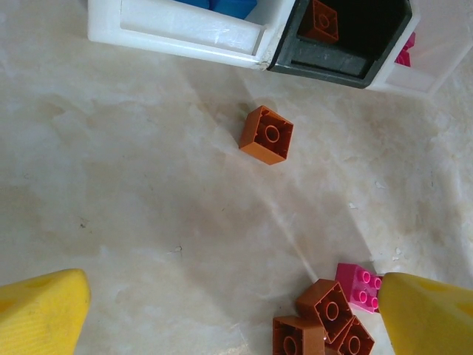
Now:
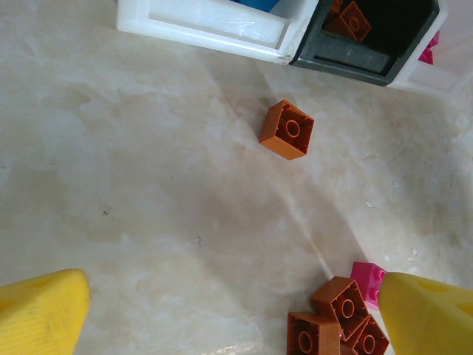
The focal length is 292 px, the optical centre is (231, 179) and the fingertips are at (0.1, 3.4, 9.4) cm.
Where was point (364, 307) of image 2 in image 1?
[348, 308]
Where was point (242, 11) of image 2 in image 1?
[216, 19]
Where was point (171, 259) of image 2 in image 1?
[152, 270]
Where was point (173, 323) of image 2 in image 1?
[155, 334]
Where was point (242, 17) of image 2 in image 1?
[216, 25]
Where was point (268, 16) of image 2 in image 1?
[243, 23]
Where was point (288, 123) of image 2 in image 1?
[267, 129]
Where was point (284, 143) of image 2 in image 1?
[264, 148]
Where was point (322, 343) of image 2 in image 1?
[306, 347]
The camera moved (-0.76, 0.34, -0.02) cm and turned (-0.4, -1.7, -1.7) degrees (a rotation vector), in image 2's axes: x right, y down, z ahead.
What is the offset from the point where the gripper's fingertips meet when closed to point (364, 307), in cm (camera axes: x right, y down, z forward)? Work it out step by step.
Match in image 1: (348, 308)
Lens distortion: small
With the camera's turn undone = (348, 308) rotated by (0.4, 1.7, 1.7) degrees = (354, 311)
Parallax in x = 354 - 364 = -10 px
Pixels from centre = 354 - 231 = 123 px
Depth = (focal length * move right - pixels from centre * move ahead) / parallax = (292 * (-0.76) - 123 * (-0.02)) / (-10) = (-221.92 - (-2.46)) / (-10) = -219.46 / (-10) = 21.9 cm
Right of the camera: about 10.2 cm
Down from the camera: about 9.7 cm
From the fingertips = (right, down, depth) - fingertips = (10.2, 9.7, 21.9) - (0.1, 3.4, 9.4) = (10.1, 6.3, 12.5) cm
Between the fingers? no
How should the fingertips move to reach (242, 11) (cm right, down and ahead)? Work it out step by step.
Match in image 1: (216, 19)
Lens distortion: small
With the camera's turn undone = (216, 19) rotated by (0.4, 1.7, 1.7) degrees = (229, 16)
Parallax in x = 229 - 242 = -13 px
Pixels from centre = 229 - 231 = -2 px
Depth = (focal length * move right - pixels from centre * move ahead) / parallax = (292 * (-0.76) - (-2) * (-0.02)) / (-13) = (-221.92 - 0.04) / (-13) = -221.96 / (-13) = 17.1 cm
Right of the camera: about 0.6 cm
Down from the camera: about -10.0 cm
From the fingertips = (right, down, depth) - fingertips = (0.6, -10.0, 17.1) - (0.1, 3.4, 9.4) = (0.5, -13.4, 7.7) cm
Between the fingers? no
